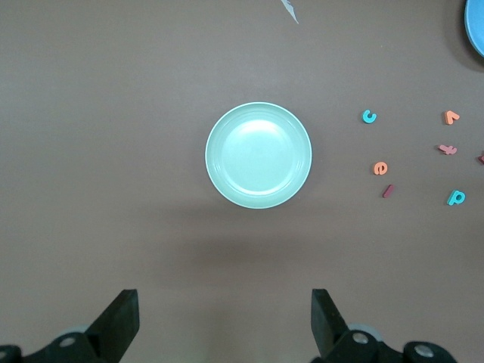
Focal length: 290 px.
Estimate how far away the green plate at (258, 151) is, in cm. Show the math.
Actual span ≈ 19.5 cm
Opposite edges: (258, 102), (258, 208)
Span in pixels = 208 − 102 = 106 px
Depth = focal length × actual span / span in pixels = 290 × 19.5 / 106 = 53.3 cm
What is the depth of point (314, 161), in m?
0.57
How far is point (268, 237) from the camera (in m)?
0.59
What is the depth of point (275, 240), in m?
0.59
